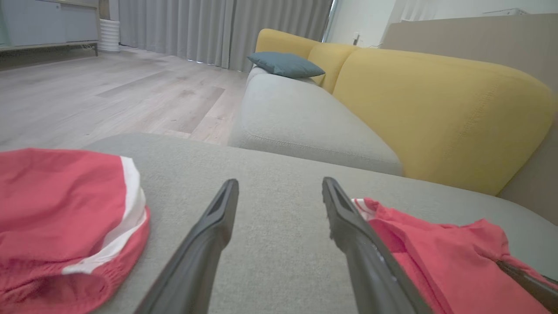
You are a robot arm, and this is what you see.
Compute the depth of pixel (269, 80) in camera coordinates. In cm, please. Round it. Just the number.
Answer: 124
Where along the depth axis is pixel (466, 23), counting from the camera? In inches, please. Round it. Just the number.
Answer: 37
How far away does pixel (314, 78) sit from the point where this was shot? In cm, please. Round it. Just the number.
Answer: 195
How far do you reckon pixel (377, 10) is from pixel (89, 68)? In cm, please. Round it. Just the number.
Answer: 259
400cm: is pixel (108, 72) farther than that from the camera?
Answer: no
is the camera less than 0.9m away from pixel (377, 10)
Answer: no
